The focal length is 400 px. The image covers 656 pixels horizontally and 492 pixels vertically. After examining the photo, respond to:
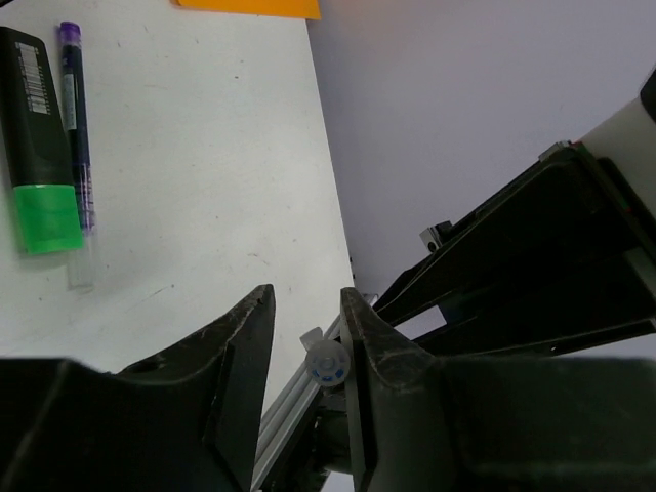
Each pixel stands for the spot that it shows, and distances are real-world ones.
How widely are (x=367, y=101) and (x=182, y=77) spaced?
0.339 metres

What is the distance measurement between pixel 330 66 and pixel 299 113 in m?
0.149

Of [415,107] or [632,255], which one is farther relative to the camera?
[415,107]

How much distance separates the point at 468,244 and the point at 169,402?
0.427 feet

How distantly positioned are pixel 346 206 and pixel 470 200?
7.38 inches

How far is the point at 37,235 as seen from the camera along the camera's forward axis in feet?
0.616

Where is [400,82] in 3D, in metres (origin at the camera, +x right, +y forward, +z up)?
(0.111, 0.558, 0.233)

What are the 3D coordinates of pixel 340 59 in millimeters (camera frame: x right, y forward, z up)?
(29, 572, 271)

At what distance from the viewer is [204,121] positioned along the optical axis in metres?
0.321

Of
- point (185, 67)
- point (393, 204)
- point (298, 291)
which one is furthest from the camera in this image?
point (393, 204)

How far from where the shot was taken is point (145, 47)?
0.880 feet

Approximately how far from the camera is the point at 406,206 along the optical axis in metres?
0.617

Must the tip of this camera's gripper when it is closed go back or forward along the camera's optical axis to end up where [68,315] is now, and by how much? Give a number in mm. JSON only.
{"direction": "forward", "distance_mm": 61}

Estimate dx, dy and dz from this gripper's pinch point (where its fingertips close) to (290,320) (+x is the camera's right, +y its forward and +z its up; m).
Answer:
(-0.026, 0.279, -0.058)

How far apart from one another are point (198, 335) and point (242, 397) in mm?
19

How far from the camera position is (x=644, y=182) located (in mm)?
127

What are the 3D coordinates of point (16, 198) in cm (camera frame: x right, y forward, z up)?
(-14.2, 18.6, 2.4)

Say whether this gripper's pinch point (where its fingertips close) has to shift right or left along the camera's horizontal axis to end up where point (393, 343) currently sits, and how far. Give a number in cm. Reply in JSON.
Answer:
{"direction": "right", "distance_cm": 2.2}

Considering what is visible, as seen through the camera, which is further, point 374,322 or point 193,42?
point 193,42

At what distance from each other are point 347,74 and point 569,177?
1.651 ft

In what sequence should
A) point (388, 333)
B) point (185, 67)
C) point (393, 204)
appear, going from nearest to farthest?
point (388, 333), point (185, 67), point (393, 204)

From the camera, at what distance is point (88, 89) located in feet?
0.752

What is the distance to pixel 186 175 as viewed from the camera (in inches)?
11.71

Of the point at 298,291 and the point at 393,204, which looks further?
the point at 393,204

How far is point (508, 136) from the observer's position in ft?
1.759

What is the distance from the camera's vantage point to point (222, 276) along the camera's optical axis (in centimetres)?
33.0

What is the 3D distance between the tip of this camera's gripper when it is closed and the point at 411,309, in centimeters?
4.3
